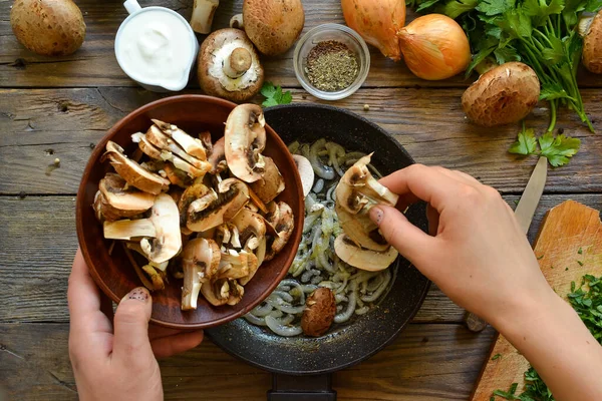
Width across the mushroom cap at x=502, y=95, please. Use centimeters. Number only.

7.0

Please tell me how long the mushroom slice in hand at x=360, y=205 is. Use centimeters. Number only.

7.0

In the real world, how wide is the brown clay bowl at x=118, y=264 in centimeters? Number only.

17.4

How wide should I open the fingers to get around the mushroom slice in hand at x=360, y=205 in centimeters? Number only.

4.9

